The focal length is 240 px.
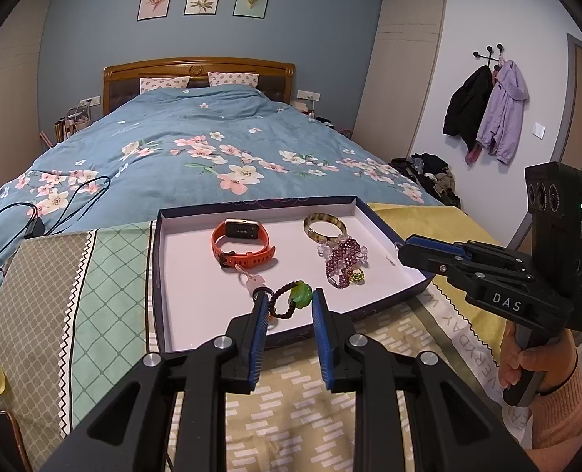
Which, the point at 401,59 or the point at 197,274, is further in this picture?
the point at 401,59

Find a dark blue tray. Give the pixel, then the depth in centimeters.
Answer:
[154, 281], 18.0 centimeters

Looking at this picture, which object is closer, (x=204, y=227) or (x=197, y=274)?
(x=197, y=274)

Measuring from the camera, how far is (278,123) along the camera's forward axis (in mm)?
1252

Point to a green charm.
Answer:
(301, 294)

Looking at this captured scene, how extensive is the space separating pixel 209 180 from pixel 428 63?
2.128 m

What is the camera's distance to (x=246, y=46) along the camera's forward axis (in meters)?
1.630

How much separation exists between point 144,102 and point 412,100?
221.1 centimetres

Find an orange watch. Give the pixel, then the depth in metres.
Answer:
(242,244), 0.280 metres

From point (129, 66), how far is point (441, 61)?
8.718 feet

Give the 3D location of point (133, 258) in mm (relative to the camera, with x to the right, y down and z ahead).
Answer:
(-181, 26, 228)

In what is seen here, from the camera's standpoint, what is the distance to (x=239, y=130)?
39.46 inches

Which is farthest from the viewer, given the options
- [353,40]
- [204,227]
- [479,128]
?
[353,40]

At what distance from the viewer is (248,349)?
0.078 m

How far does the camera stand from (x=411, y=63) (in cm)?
154.0

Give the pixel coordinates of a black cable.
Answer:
(33,213)

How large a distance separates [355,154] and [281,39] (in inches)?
65.61

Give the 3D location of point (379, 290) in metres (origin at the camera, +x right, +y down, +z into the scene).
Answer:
(0.104, 0.063, 0.261)

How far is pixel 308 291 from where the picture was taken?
0.127 metres

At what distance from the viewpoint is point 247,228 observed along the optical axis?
278 mm

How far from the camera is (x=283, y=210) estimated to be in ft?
1.092

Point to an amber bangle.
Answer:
[310, 231]
